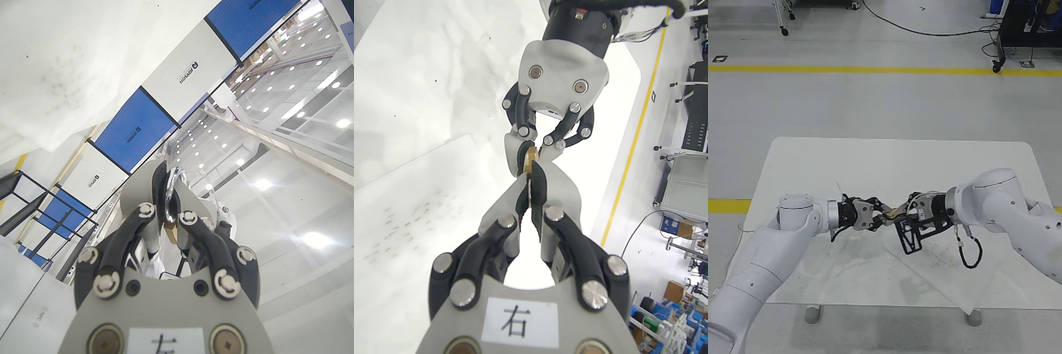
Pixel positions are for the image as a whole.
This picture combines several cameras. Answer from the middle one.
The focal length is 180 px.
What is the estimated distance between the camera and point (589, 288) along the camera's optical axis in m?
0.063

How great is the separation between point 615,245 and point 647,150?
132.4 cm

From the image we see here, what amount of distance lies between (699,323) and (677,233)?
2.915 meters

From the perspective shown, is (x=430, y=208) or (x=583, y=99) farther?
(x=430, y=208)

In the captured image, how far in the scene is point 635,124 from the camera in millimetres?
2098

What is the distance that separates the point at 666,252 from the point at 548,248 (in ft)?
16.122

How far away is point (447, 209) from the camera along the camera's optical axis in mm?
279

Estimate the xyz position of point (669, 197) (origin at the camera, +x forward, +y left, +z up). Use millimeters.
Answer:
(2711, -2138, -311)

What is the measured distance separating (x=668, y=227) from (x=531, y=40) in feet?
12.837

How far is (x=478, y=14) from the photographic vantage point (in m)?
0.259

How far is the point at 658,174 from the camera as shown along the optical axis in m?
2.735

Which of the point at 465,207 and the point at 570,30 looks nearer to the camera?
the point at 570,30

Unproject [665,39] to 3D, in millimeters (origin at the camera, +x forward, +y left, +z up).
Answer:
(2316, -1895, 1927)

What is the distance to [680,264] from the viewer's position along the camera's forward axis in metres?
4.753

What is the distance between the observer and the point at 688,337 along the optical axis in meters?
3.409

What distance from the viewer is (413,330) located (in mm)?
272

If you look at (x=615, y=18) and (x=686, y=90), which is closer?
(x=615, y=18)

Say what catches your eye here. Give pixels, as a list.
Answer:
- brass padlock (528, 160)
